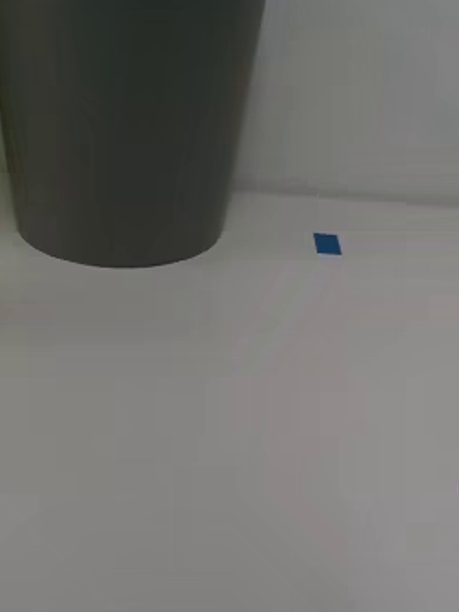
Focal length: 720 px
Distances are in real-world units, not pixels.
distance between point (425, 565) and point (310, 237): 31 centimetres
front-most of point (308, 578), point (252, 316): point (308, 578)
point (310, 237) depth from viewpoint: 56 centimetres
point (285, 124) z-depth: 61 centimetres
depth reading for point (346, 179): 64 centimetres
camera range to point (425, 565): 29 centimetres
